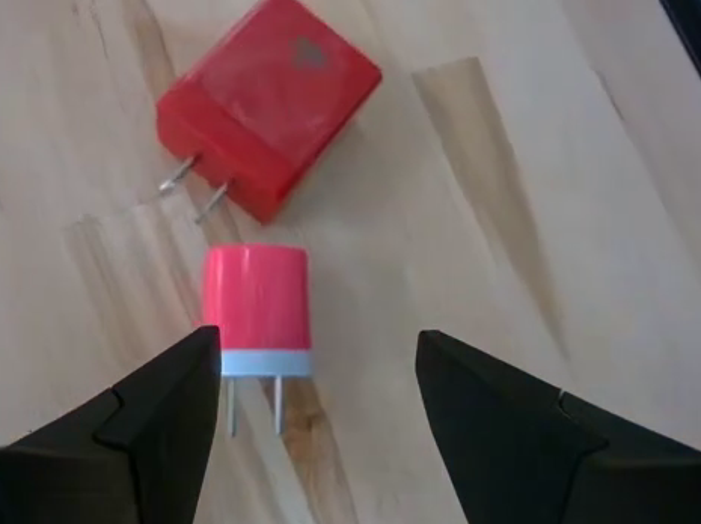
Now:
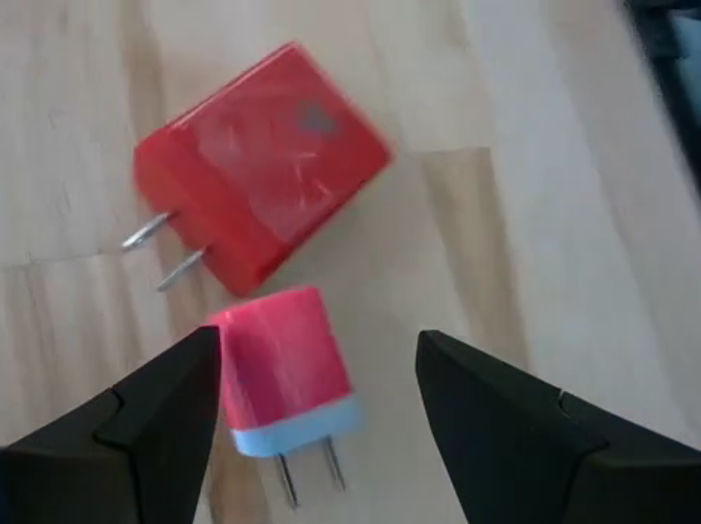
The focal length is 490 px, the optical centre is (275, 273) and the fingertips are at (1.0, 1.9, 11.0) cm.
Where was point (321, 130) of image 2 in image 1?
[313, 61]
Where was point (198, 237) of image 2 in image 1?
[219, 174]
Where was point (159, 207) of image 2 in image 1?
[183, 153]
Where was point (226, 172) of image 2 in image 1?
[236, 112]
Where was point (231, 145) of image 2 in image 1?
[236, 88]
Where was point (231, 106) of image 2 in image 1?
[231, 52]
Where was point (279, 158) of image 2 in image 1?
[280, 93]
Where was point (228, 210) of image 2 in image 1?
[242, 145]
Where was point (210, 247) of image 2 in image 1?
[232, 181]
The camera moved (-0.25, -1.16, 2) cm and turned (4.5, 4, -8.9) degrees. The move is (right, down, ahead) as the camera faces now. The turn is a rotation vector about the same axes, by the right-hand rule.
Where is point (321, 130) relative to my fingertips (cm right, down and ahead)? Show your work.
Same point in image 1: (313, 61)
Lens distortion: small
Without the rotation = (313, 61) rotated by (-4.5, -4, 8.9) degrees = (307, 112)
Parallax in y = 112 - 130 = -18 px
Pixels from centre = 112 - 273 = -161 px
Depth = (focal length * move down - pixels from centre * move ahead) / parallax = (490 * (-1.16) - (-161) * 2) / (-18) = (-568.4 - (-322)) / (-18) = -246.4 / (-18) = 13.7 cm
Right of the camera = (x - centre x) * depth / focal length = (321 - 275) * 13.7 / 490 = 1.3 cm
Down from the camera = (y - centre y) * depth / focal length = (130 - 273) * 13.7 / 490 = -4.0 cm
From the fingertips = (right, down, depth) - fingertips = (1.3, -4.0, 13.7) - (1.0, 1.9, 11.0) = (0.3, -5.9, 2.7) cm
Between the fingers? no
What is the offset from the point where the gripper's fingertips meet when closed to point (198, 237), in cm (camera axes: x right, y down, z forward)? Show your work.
Same point in image 1: (219, 174)
Lens distortion: small
Without the rotation = (219, 174) rotated by (-4.5, -4, 8.9) degrees = (198, 203)
Parallax in y = 203 - 237 = -34 px
Pixels from centre = 203 - 273 = -70 px
Depth = (focal length * move down - pixels from centre * move ahead) / parallax = (490 * (-1.16) - (-70) * 2) / (-34) = (-568.4 - (-140)) / (-34) = -428.4 / (-34) = 12.6 cm
Right of the camera = (x - centre x) * depth / focal length = (198 - 275) * 12.6 / 490 = -2.0 cm
Down from the camera = (y - centre y) * depth / focal length = (237 - 273) * 12.6 / 490 = -0.9 cm
From the fingertips = (right, down, depth) - fingertips = (-2.0, -0.9, 12.6) - (1.0, 1.9, 11.0) = (-3.0, -2.8, 1.6) cm
Between the fingers? no
